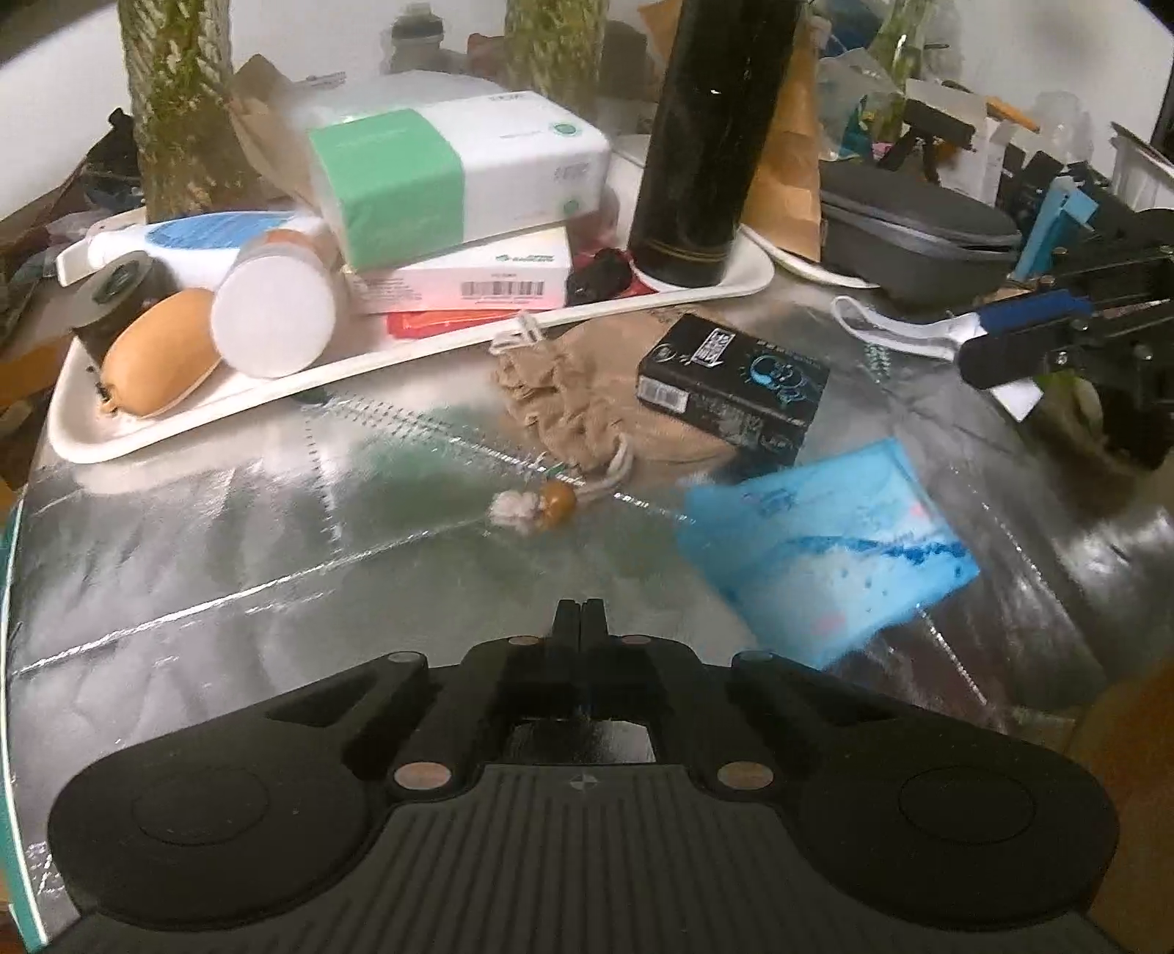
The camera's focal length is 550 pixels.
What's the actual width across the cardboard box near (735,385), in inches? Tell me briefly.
Measured across, the cardboard box near (735,385) comes to 2.7 inches.
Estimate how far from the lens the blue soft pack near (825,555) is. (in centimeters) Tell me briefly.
The distance between the lens and the blue soft pack near (825,555) is 17.9 centimeters.
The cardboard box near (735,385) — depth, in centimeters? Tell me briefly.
Seen from the camera, the cardboard box near (735,385) lies at a depth of 20.0 centimeters.
